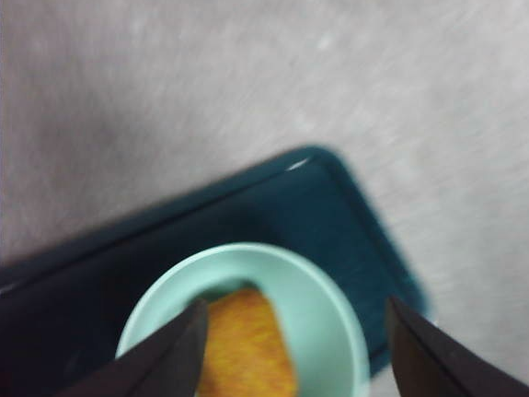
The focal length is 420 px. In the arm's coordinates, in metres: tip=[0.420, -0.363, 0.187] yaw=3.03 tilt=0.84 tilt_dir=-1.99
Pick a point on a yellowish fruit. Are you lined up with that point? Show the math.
Yellowish fruit: pixel (246, 357)
Where the gripper would land if lowered vertically: (232, 351)
Offset right in the picture ≈ 0.007 m
Offset up in the picture ≈ -0.002 m
Picture right, in the arm's axes = (cos(yaw), sin(yaw)) = (cos(3.03), sin(3.03)) = (-0.994, 0.111)
Picture up, in the arm's axes = (-sin(yaw), cos(yaw)) = (-0.111, -0.994)
Move = offset right * picture right + offset up * picture up = 0.007 * (-0.994, 0.111) + (-0.002) * (-0.111, -0.994) = (-0.007, 0.003) m
Target = tip + move = (0.420, -0.363) + (-0.007, 0.003) = (0.413, -0.360) m
Length of the move = sqrt((-0.007)^2 + 0.003^2) = 0.008 m
Lined up (within 0.02 m)? 0.008 < 0.02, so yes
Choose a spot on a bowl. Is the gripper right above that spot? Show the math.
Bowl: pixel (340, 314)
Where the gripper would land if lowered vertically: (232, 351)
Offset right in the picture ≈ 0.057 m
Offset up in the picture ≈ 0.020 m
Picture right, in the arm's axes = (cos(yaw), sin(yaw)) = (cos(3.03), sin(3.03)) = (-0.994, 0.111)
Picture up, in the arm's axes = (-sin(yaw), cos(yaw)) = (-0.111, -0.994)
Move = offset right * picture right + offset up * picture up = 0.057 * (-0.994, 0.111) + 0.020 * (-0.111, -0.994) = (-0.059, -0.014) m
Target = tip + move = (0.420, -0.363) + (-0.059, -0.014) = (0.361, -0.377) m
Length of the move = sqrt((-0.059)^2 + (-0.014)^2) = 0.061 m
Lined up (within 0.02 m)? 0.061 >= 0.02, so no
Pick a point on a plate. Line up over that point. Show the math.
Plate: pixel (346, 210)
Where the gripper would land if lowered vertically: (232, 351)
Offset right in the picture ≈ 0.086 m
Offset up in the picture ≈ 0.107 m
Picture right, in the arm's axes = (cos(yaw), sin(yaw)) = (cos(3.03), sin(3.03)) = (-0.994, 0.111)
Picture up, in the arm's axes = (-sin(yaw), cos(yaw)) = (-0.111, -0.994)
Move = offset right * picture right + offset up * picture up = 0.086 * (-0.994, 0.111) + 0.107 * (-0.111, -0.994) = (-0.097, -0.097) m
Target = tip + move = (0.420, -0.363) + (-0.097, -0.097) = (0.323, -0.460) m
Length of the move = sqrt((-0.097)^2 + (-0.097)^2) = 0.137 m
Lined up already (within 0.02 m)? 0.137 >= 0.02, so no
